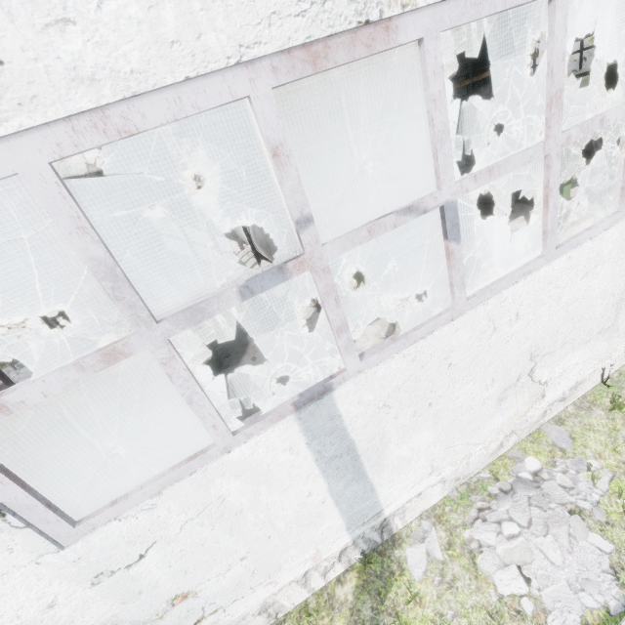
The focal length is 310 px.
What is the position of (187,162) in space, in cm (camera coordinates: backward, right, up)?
(-1734, -691, 832)

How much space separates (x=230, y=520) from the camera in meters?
2.96

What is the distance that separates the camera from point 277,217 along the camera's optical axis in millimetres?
8977

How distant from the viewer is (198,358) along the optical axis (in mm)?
8000

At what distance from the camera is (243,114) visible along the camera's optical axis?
17.6m

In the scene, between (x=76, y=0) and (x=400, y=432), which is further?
(x=400, y=432)

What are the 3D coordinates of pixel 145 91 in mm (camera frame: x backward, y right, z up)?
(-1667, -888, 1180)

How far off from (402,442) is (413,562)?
5.33ft

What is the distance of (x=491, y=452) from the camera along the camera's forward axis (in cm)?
444

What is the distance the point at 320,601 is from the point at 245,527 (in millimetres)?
1777

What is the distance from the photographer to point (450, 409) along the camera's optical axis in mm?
3709

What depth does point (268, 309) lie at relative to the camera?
1121cm

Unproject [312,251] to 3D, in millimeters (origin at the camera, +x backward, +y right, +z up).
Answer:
(-2383, -4, 465)

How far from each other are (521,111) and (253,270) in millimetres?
12182

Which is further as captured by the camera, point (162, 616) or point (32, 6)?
point (162, 616)

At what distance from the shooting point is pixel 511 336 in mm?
3678

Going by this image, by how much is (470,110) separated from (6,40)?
13.7 meters

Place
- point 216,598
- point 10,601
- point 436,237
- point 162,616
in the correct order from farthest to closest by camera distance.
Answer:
1. point 436,237
2. point 216,598
3. point 162,616
4. point 10,601

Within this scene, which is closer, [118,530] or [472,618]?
[118,530]

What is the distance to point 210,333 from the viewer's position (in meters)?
11.0

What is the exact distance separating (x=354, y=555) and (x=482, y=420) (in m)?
2.38

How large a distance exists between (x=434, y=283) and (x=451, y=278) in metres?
6.35

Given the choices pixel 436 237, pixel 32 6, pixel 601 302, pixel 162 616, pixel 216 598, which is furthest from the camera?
pixel 436 237
